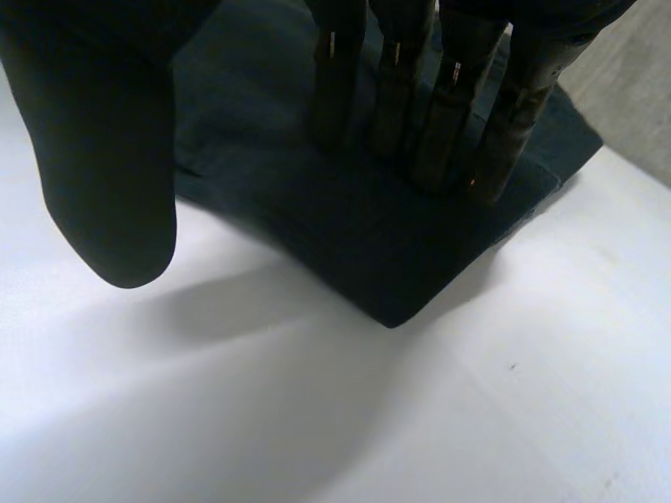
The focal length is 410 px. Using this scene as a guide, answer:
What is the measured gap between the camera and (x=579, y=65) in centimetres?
57.8

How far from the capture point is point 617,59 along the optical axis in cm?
54.6

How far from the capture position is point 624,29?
53.4 centimetres

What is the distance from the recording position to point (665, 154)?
52.9 cm

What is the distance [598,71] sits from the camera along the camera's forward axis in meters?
0.564
